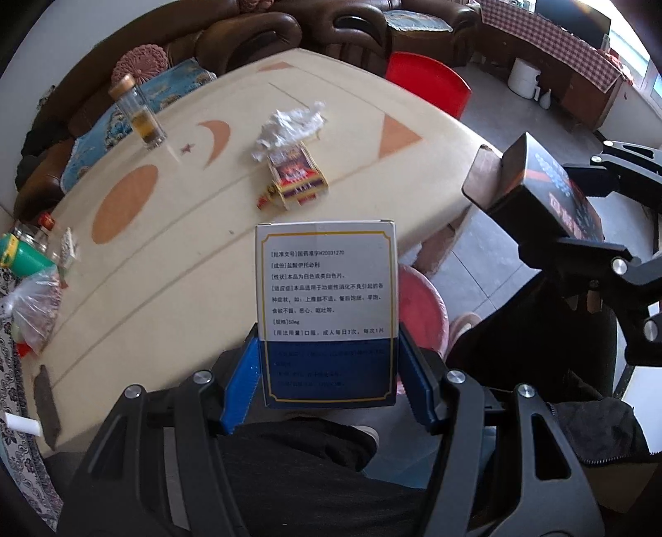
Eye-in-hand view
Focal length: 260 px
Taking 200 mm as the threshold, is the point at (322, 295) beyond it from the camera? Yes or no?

no

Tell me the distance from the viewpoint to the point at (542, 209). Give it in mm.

I'd say 71 mm.

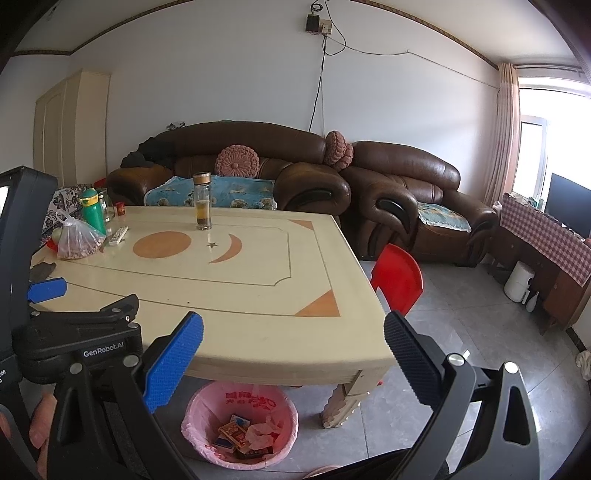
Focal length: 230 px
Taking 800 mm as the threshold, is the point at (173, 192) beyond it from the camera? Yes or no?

yes

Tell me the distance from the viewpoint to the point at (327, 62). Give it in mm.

I'd say 1649 mm.

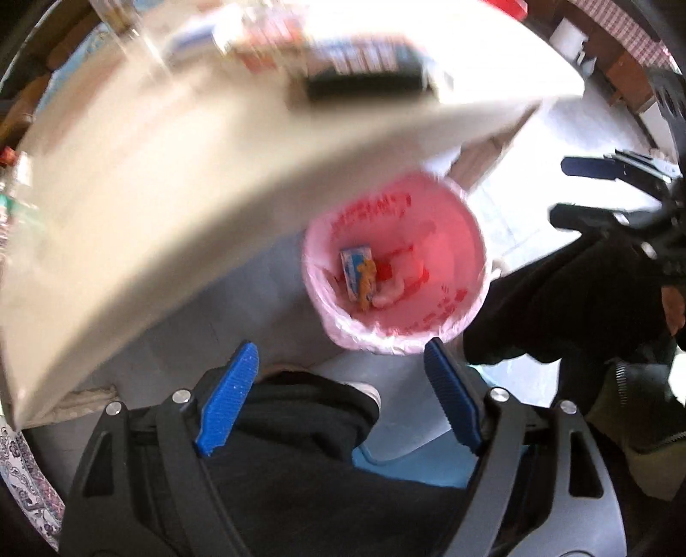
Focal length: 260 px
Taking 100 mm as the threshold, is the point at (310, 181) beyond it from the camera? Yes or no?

yes

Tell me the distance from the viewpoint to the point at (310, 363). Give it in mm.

I'd say 571 mm.

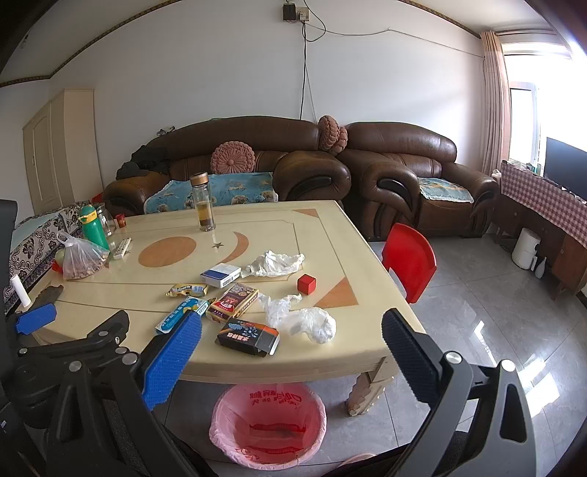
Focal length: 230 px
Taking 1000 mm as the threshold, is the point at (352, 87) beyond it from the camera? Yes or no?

yes

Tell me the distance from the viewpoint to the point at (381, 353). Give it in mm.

I'd say 350 mm.

